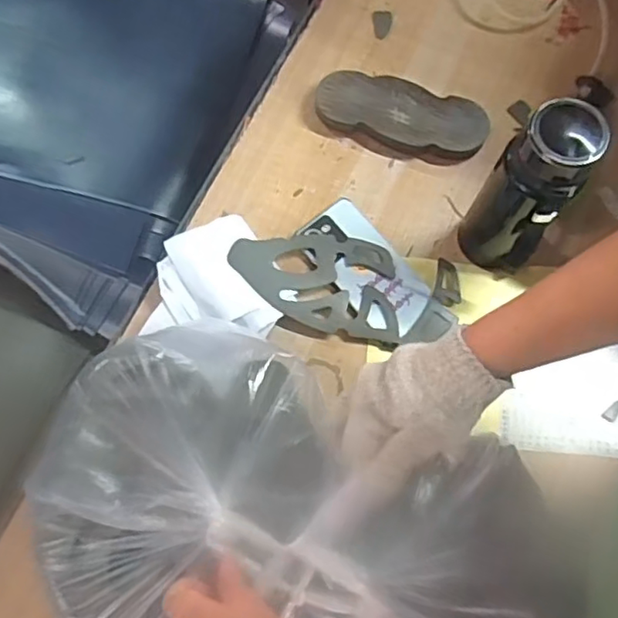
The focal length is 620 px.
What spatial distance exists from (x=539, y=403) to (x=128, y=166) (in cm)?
68.5

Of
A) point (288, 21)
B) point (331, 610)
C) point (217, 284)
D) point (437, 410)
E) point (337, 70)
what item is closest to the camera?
point (437, 410)

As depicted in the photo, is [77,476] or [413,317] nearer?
[77,476]

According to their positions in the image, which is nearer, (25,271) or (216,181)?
(216,181)

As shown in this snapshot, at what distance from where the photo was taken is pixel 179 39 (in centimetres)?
103.5

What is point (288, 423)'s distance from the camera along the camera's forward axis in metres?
0.49

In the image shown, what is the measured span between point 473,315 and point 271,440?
0.31 metres

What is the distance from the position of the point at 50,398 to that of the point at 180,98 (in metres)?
0.55

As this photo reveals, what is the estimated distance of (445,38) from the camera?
79.3 centimetres

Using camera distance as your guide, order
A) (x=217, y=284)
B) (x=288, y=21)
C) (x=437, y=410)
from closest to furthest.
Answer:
1. (x=437, y=410)
2. (x=217, y=284)
3. (x=288, y=21)

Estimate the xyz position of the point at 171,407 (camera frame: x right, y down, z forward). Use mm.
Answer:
(-110, 79, 496)

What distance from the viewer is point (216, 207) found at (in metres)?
0.71

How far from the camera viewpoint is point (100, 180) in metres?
0.95

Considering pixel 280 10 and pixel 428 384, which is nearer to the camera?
pixel 428 384

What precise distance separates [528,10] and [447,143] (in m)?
0.24

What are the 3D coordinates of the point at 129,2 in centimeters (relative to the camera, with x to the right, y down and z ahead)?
(-31.6, -53.9, 108.0)

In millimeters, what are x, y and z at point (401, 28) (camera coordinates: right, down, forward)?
(119, -360, 792)

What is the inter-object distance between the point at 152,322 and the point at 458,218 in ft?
1.19

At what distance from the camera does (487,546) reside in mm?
488

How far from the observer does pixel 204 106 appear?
99.7 cm

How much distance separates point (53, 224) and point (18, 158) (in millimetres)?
118

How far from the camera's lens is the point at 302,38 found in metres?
0.78

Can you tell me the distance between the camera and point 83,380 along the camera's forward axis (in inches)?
20.09
